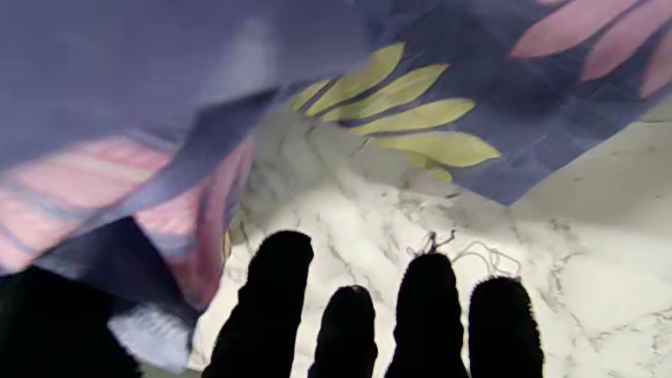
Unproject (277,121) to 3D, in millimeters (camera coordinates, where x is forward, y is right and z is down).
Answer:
(199, -25, -28)

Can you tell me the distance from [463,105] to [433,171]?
41 mm

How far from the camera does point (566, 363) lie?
0.270 meters

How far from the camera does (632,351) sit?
24.8 cm

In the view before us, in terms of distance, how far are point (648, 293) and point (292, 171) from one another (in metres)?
0.167

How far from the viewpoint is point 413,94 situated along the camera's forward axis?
0.163m

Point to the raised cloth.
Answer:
(107,58)

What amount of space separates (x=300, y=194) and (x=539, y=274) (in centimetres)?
11.8

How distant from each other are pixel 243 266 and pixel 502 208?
0.155 m

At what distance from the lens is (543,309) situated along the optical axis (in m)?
0.241

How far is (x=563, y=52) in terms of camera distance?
0.476ft

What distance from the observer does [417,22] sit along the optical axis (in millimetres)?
139

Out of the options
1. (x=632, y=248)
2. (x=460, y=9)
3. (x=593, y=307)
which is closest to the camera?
(x=460, y=9)

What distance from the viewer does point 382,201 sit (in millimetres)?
217

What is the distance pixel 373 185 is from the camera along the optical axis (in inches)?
8.30

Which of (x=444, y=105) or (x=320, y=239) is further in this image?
(x=320, y=239)

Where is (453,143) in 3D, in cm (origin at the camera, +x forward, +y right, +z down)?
(17.3, 4.2, -1.6)

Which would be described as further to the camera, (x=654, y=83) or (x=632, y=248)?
(x=632, y=248)
